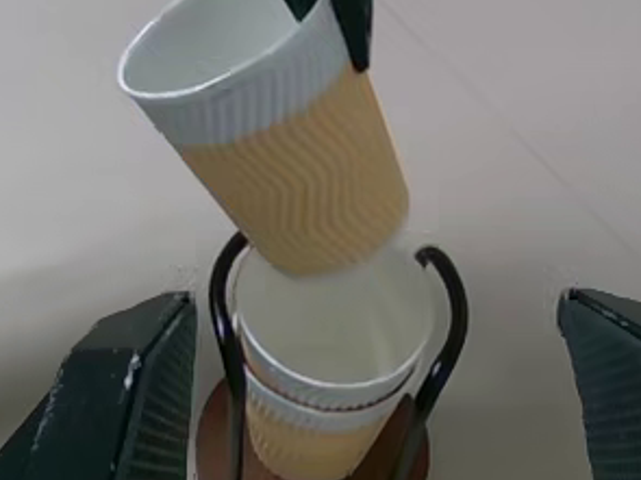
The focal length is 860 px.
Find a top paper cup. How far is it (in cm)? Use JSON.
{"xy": [259, 98], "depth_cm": 21.7}
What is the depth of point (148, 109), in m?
0.23
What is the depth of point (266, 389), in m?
0.30
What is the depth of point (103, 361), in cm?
7.8
